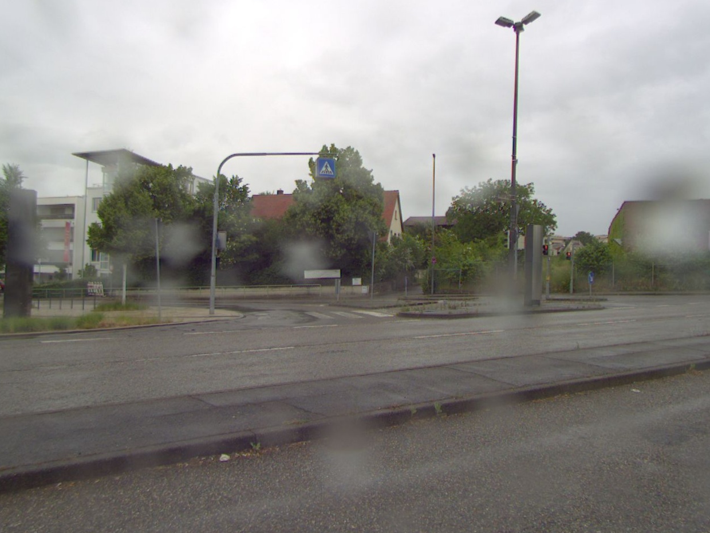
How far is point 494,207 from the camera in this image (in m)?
82.4

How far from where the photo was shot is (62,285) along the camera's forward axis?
50.1 m

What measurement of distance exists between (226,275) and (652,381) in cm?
4221

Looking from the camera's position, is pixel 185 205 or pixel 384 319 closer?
pixel 384 319

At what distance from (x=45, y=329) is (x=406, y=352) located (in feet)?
27.0

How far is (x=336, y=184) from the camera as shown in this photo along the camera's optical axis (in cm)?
4833

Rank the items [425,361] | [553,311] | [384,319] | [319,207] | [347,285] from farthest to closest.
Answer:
[347,285] > [319,207] > [553,311] > [384,319] > [425,361]

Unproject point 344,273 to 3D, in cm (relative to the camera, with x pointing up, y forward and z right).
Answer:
(-49, 4535, -90)

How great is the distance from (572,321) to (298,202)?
29.5 metres

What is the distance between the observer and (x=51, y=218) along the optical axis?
73.7m

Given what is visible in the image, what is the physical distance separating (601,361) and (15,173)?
31808 mm

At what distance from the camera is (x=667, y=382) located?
768cm

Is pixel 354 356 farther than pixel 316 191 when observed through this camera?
No

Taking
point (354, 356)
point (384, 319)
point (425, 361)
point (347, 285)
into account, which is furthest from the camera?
point (347, 285)

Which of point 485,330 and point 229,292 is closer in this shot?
point 485,330

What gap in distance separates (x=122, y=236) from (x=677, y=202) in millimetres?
71230

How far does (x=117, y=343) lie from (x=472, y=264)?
119 ft

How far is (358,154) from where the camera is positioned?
147ft

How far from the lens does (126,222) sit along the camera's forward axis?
26536mm

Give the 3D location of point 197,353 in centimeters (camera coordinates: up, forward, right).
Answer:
(-132, 865, -248)

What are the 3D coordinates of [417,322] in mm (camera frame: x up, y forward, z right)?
(-1340, 14282, 1500)

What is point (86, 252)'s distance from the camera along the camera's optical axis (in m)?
69.9

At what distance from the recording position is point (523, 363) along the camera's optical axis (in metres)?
7.75
